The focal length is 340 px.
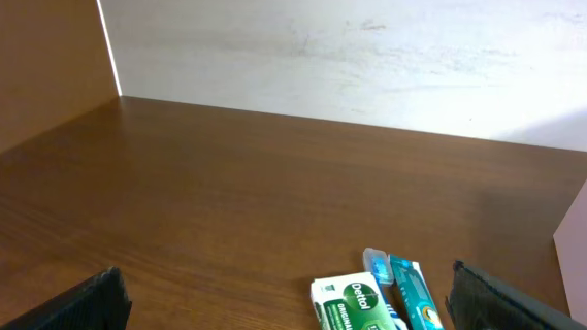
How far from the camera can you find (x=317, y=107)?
0.649m

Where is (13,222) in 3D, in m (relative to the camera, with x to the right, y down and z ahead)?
(-0.322, 0.066, 0.381)

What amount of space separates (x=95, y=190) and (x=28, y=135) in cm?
24.6

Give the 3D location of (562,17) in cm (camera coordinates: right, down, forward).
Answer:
(38.4, -21.1, 47.3)

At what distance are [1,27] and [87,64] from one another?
0.163 meters

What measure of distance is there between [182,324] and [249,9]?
521 mm

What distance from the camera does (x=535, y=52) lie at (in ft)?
1.650

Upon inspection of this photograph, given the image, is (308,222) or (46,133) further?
(46,133)

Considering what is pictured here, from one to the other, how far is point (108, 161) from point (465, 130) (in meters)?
0.592

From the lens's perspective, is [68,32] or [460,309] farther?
[68,32]

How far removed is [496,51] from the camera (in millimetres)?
517

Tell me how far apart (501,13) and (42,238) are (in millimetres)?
668

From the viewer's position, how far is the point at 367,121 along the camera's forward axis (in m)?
0.633

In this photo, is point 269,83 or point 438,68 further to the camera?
point 269,83

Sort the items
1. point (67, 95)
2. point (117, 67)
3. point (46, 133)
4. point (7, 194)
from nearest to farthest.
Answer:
point (7, 194) → point (46, 133) → point (67, 95) → point (117, 67)

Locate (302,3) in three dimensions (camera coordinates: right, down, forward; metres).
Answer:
(0.016, -0.273, 0.566)

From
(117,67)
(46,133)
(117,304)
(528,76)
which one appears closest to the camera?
(117,304)

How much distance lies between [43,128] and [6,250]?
32.8 centimetres

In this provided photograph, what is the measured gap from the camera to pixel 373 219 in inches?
15.40

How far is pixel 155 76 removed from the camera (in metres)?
0.724

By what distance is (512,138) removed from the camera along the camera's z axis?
0.572m

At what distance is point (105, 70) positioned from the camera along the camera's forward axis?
28.29 inches

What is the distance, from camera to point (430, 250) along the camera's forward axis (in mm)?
348
